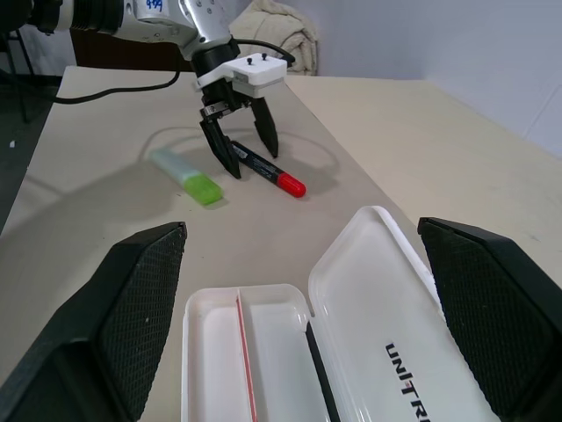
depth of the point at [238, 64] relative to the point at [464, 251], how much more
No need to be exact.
10 in more distance.
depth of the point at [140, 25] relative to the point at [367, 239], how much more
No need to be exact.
4 in more distance.
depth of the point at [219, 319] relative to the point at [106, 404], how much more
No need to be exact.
8 in more distance.
